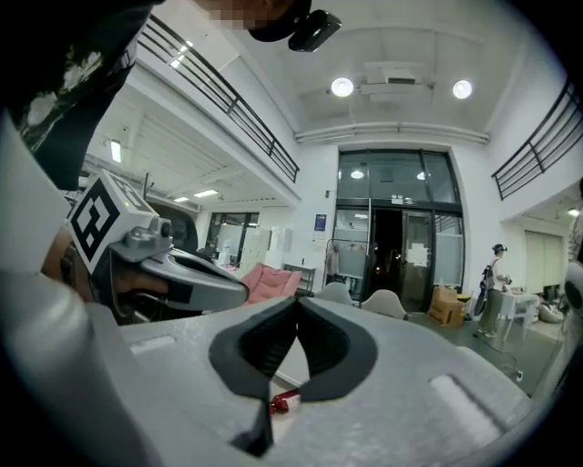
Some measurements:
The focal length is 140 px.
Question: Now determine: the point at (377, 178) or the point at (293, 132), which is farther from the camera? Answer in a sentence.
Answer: The point at (293, 132) lies farther out.

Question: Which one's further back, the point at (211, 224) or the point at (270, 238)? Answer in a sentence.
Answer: That would be the point at (211, 224).

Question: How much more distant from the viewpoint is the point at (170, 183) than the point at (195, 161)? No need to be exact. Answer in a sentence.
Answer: The point at (170, 183) is farther by 115 cm.

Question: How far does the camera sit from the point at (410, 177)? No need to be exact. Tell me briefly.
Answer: About 317 cm.

